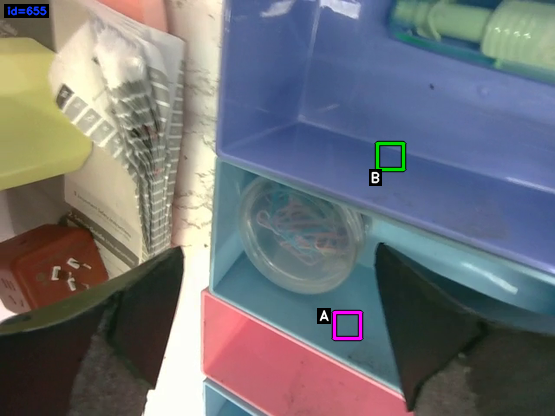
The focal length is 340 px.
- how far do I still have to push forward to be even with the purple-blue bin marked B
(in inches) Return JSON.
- {"answer_in": 1.4}
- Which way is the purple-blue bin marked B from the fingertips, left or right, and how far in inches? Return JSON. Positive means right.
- {"right_in": 2.0}
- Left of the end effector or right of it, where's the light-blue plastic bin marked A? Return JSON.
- {"answer": "right"}
